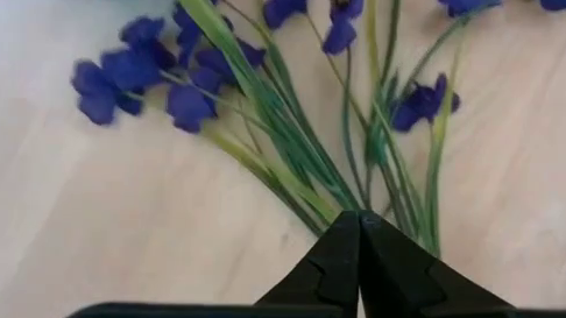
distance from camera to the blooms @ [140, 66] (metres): 0.186
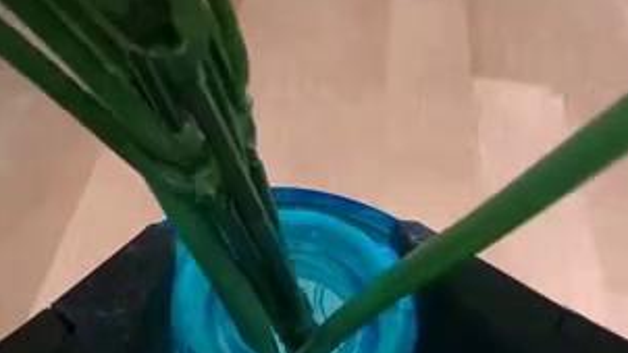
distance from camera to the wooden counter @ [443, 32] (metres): 0.427
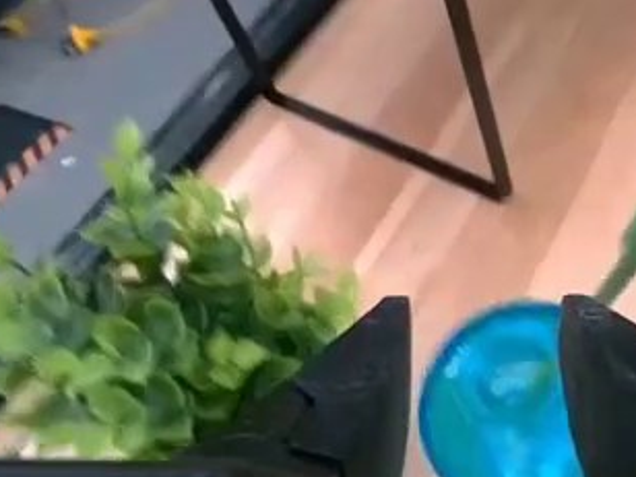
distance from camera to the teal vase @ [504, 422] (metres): 0.196
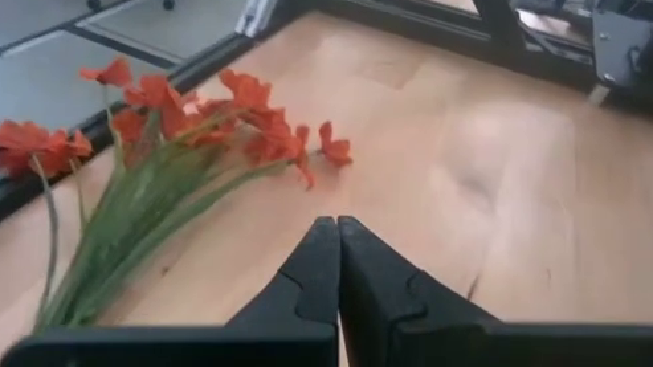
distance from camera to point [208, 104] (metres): 0.280
